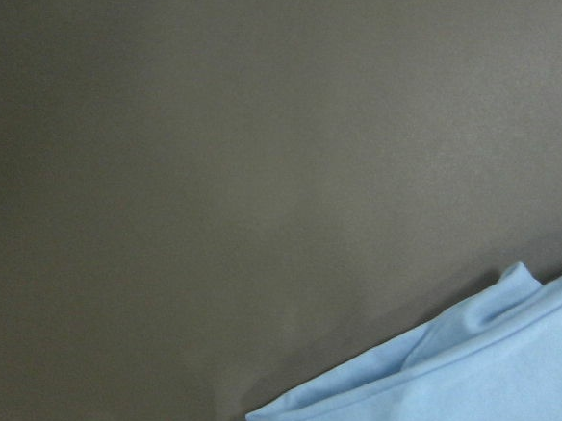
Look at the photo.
Say the depth of point (97, 354). Report lengths in millimetres.
~155mm.

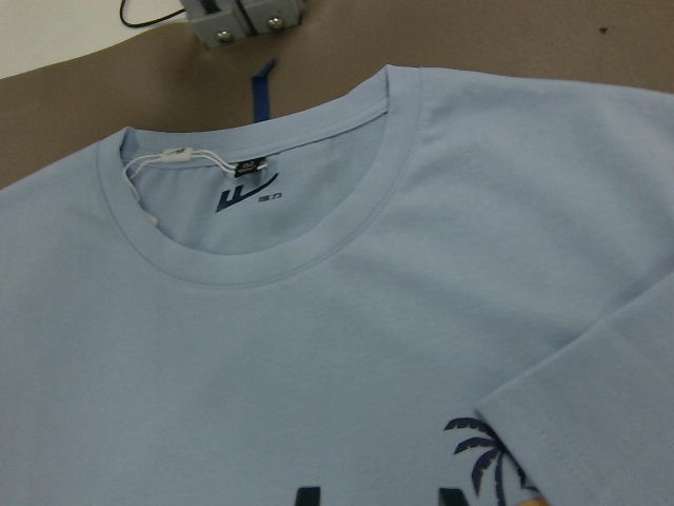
Say the depth of point (93, 57). Report lengths in millimetres.
~333mm.

